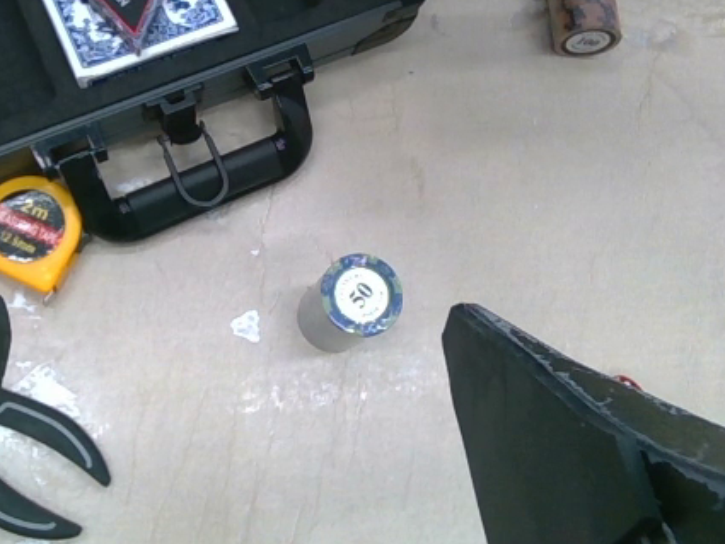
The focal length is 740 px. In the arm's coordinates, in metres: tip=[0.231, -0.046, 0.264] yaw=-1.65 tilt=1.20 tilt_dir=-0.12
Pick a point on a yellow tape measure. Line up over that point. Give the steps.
Yellow tape measure: at (23, 232)
Going straight down, the gripper lands at: (200, 409)
Error right in the picture ~ -0.096 m
Error up in the picture ~ 0.087 m
Picture right, in the arm's axes = (cos(yaw), sin(yaw)) = (cos(-1.65), sin(-1.65)) = (-0.079, -0.997)
Picture up, in the arm's axes = (-sin(yaw), cos(yaw)) = (0.997, -0.079)
Move = error right * picture right + error up * picture up = -0.096 * (-0.079, -0.997) + 0.087 * (0.997, -0.079) = (0.094, 0.089) m
Target = tip + move = (0.231, -0.046) + (0.094, 0.089) = (0.325, 0.043) m
Length of the move = sqrt(0.094**2 + 0.089**2) = 0.129 m
Lined up already (within 0.02 m)? 0.129 >= 0.02, so no
